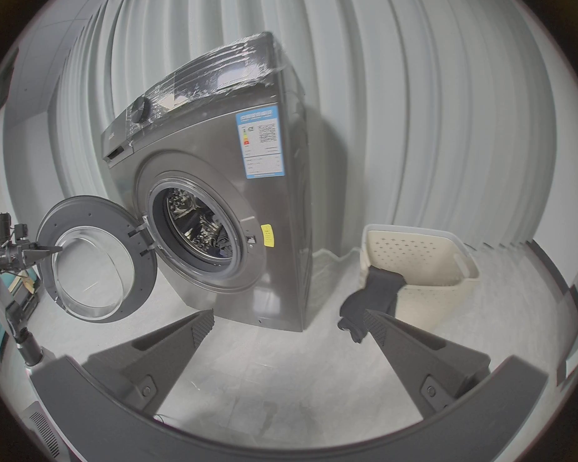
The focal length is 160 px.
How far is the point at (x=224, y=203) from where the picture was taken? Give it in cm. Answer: 32.3 centimeters
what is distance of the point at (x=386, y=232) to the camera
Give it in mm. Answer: 558 millimeters
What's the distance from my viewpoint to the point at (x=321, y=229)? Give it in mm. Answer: 923 millimeters
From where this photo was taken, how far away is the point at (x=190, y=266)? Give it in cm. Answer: 49.1 centimeters
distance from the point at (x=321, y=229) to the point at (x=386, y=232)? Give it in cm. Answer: 40.7 centimeters
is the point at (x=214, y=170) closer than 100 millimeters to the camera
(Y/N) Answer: N
